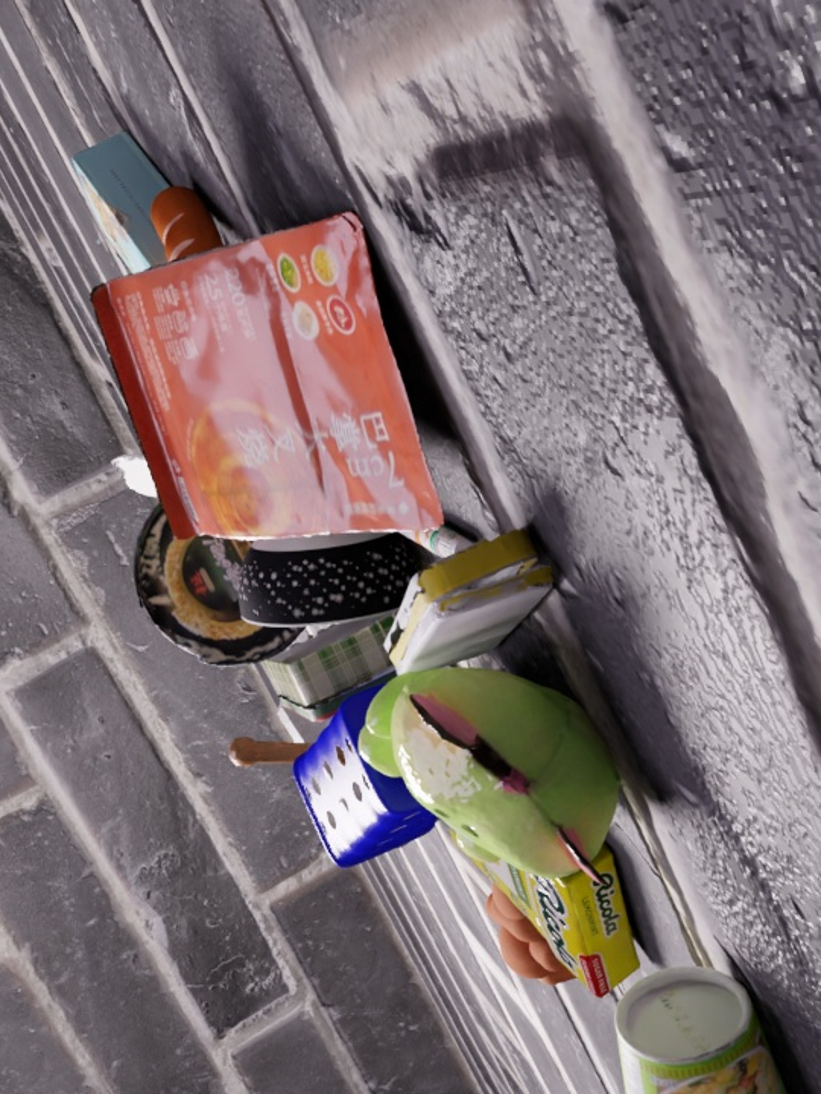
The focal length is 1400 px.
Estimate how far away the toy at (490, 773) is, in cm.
75.1
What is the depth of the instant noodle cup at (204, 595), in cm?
105.5
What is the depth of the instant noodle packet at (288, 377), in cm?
75.7
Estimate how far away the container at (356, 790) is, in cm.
90.5
